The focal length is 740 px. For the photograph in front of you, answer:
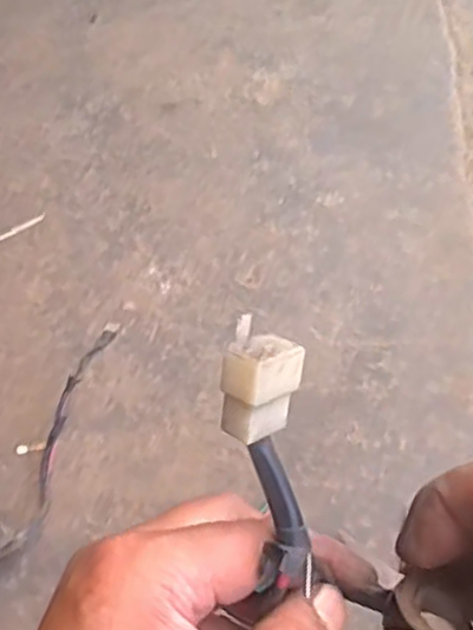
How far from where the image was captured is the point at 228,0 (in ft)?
4.144

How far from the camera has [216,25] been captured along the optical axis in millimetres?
1223

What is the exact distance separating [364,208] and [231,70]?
0.342m

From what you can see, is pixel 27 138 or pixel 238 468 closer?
pixel 238 468

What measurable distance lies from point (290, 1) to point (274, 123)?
31.1cm

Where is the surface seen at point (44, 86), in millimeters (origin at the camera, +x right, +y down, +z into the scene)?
(-311, -368, 1141)

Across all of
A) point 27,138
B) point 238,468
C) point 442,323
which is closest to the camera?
point 238,468

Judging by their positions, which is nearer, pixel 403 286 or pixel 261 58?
pixel 403 286

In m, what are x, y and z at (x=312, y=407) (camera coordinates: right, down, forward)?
(0.084, 0.102, 0.859)

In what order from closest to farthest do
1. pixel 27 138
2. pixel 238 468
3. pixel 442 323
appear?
pixel 238 468
pixel 442 323
pixel 27 138

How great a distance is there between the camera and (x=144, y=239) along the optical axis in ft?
3.245

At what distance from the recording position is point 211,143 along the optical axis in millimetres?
1077

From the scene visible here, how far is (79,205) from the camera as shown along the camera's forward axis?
3.339 feet

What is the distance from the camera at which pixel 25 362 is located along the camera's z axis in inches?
34.89

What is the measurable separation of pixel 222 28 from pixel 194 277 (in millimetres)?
511

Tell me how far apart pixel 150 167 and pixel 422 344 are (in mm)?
448

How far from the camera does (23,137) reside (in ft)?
3.547

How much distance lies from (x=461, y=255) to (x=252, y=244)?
0.896 ft

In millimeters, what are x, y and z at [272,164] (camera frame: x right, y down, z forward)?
(52, -217, 1055)

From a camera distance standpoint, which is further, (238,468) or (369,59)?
(369,59)

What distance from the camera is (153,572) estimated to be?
9.04 inches

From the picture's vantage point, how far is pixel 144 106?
112.6 centimetres

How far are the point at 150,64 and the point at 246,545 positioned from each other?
1064 millimetres
